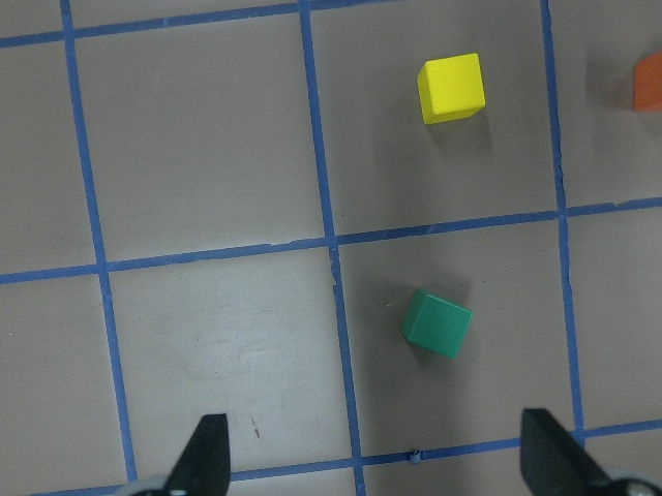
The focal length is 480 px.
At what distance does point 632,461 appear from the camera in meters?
0.51

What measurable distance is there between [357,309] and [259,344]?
4.27 inches

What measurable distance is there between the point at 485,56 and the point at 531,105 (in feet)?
0.22

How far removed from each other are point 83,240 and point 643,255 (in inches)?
22.79

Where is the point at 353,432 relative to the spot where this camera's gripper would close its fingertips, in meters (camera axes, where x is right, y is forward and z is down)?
(0.008, 0.345, 0.135)

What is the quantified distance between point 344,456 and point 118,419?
24.0cm

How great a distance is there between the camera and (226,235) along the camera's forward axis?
49.1 centimetres

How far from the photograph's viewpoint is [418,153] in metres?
0.49

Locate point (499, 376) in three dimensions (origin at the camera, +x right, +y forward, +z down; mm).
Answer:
(174, 504, 133)

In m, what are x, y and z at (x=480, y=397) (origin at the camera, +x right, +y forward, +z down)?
(0.154, 0.505, 0.155)

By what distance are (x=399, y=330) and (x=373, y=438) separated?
11.9 cm

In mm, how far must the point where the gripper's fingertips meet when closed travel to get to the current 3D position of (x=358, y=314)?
338

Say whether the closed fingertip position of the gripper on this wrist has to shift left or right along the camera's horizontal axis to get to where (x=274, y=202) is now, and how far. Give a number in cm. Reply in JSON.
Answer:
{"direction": "left", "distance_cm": 7.3}

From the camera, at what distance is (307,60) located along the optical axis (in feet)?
1.58

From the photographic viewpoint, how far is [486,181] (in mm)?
492

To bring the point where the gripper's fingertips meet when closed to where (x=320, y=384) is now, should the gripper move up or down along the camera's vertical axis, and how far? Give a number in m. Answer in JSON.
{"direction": "down", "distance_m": 0.084}

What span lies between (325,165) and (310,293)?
13.2 centimetres

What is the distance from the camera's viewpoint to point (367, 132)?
1.597ft

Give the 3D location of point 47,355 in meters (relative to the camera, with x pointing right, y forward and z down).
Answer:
(-0.297, 0.496, 0.110)

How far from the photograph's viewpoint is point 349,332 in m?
0.50

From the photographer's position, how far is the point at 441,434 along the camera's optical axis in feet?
1.66

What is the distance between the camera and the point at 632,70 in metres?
0.49
